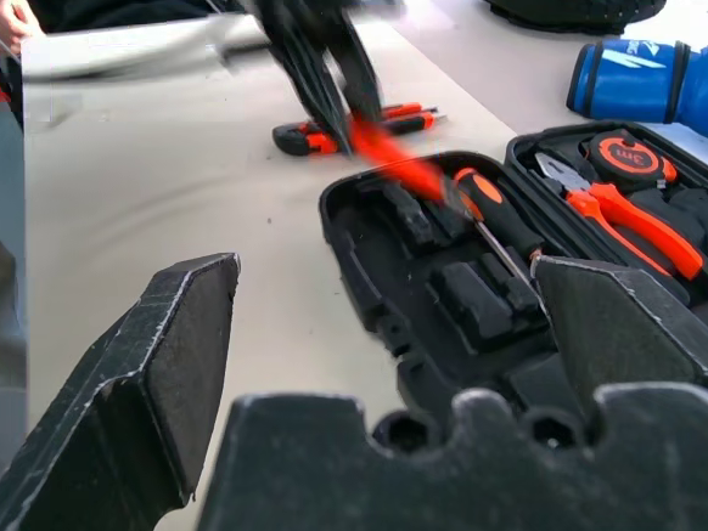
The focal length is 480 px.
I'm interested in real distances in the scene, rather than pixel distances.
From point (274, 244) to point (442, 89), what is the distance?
9.62 inches

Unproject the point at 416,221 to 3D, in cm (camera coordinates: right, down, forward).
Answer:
(3.9, -2.7, 30.1)

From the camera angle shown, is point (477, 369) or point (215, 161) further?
point (215, 161)

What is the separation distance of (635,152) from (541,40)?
0.778 feet

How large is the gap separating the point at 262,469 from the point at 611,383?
56 millimetres

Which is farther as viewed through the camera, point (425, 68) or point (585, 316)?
point (425, 68)

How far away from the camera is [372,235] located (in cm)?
30.2

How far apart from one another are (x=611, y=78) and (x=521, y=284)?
0.231 metres

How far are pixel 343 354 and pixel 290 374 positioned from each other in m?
0.030

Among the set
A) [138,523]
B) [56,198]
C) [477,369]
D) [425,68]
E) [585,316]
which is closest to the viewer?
[138,523]

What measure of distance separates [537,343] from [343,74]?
6.98 inches

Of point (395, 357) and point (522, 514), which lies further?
point (395, 357)

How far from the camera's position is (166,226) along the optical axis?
1.052 feet

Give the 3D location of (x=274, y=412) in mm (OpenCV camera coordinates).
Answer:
(-8, 15, 50)

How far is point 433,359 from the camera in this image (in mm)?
236

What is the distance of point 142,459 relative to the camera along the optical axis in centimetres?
6.1

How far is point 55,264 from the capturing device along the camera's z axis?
0.295m

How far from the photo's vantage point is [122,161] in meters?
0.368

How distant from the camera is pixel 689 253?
283 mm

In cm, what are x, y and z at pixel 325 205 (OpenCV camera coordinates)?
(-1.8, -3.7, 30.2)

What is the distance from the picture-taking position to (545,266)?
3.88 inches

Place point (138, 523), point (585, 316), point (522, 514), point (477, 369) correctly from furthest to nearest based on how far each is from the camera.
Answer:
1. point (477, 369)
2. point (585, 316)
3. point (138, 523)
4. point (522, 514)

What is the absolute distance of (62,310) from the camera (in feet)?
0.892
